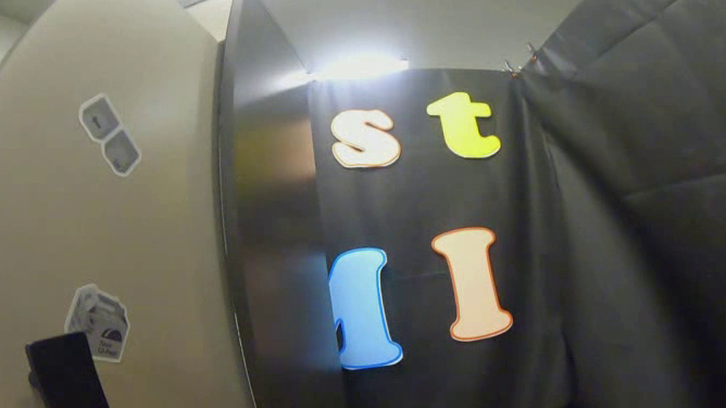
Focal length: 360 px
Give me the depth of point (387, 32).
185.0 cm
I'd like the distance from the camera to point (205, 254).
27.1 cm
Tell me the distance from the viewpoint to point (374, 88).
106.5 cm
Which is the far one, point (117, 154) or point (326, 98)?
point (326, 98)
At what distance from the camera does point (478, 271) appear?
83.5 cm
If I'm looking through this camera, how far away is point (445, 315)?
78.5 cm
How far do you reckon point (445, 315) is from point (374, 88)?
80.1 cm
